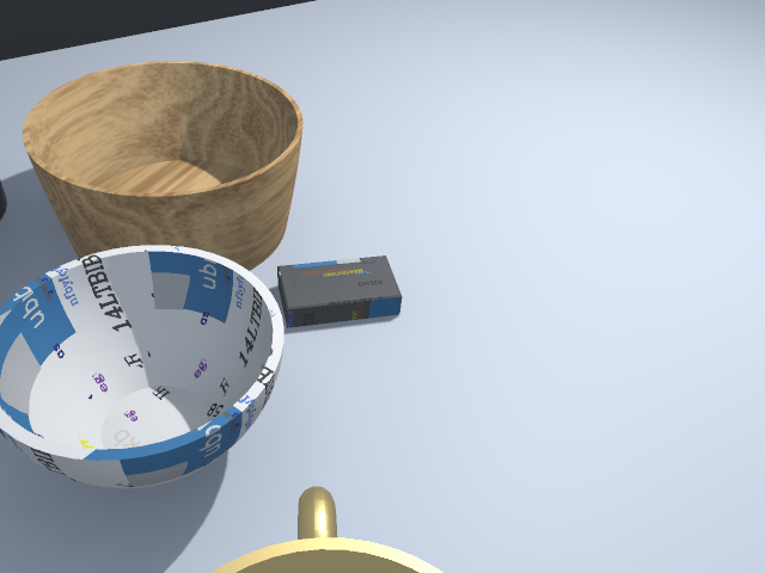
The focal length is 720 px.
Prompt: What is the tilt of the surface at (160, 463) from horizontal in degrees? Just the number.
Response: 82

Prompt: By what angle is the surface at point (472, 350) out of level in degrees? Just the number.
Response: 0

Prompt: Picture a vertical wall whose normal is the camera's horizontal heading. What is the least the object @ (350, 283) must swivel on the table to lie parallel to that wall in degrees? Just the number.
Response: 14

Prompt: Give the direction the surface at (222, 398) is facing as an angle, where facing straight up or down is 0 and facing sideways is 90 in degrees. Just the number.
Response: 48

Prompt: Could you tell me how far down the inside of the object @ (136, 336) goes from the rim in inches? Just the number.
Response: 2.0

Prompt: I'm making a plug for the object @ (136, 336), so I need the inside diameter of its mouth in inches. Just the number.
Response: 3.8

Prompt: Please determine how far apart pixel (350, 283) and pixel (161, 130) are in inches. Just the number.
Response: 6.3

